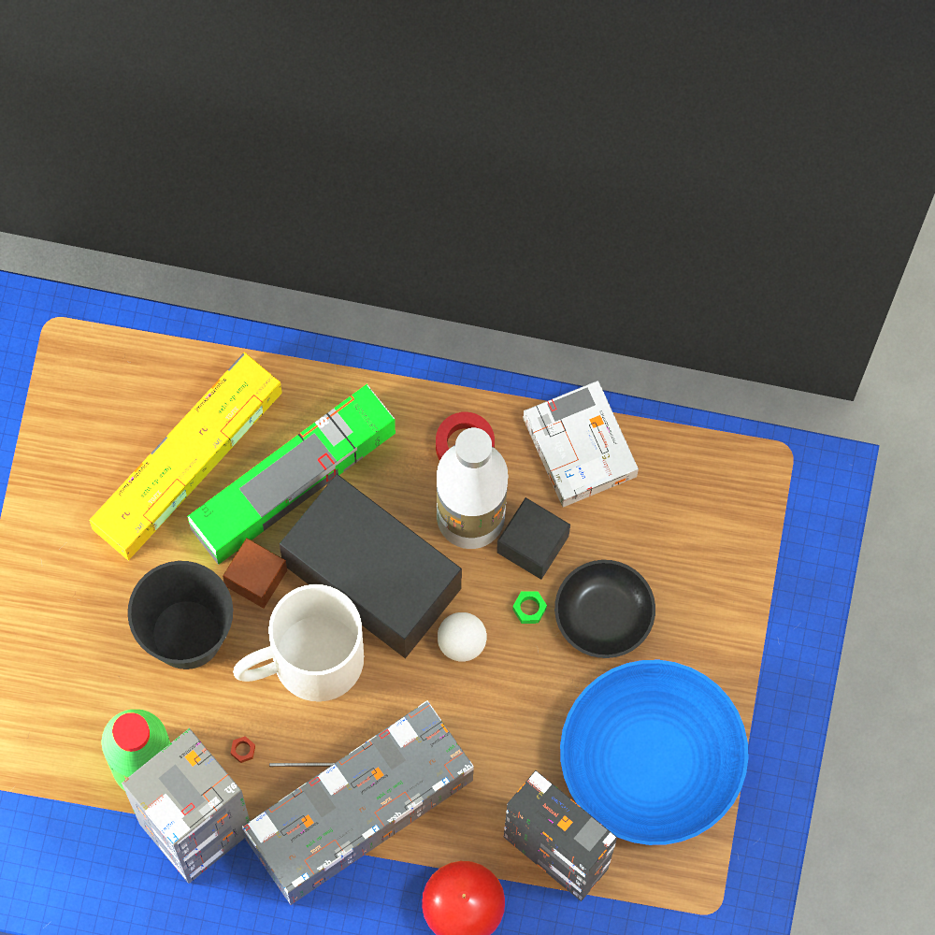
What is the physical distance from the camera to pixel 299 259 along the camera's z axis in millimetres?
3973

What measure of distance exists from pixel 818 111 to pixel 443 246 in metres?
0.660

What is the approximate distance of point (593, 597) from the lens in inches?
128.53

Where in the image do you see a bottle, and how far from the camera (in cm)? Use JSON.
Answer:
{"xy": [132, 741], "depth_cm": 307.6}

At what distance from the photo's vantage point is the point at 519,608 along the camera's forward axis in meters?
3.252

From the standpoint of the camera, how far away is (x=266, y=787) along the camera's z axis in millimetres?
3222

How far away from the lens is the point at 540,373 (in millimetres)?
4060

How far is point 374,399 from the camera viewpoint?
128.47 inches

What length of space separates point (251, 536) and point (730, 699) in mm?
441

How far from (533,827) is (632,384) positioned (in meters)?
1.079

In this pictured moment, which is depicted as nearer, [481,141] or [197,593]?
[197,593]

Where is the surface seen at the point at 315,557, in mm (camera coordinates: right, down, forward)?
(-130, 77, 3196)

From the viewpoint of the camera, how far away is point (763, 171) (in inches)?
135.36

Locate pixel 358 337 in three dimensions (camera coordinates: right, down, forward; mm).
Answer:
(-118, -142, 4068)

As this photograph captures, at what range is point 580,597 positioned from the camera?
3.264m

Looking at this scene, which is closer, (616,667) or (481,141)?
(616,667)

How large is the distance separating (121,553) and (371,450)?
0.238 metres
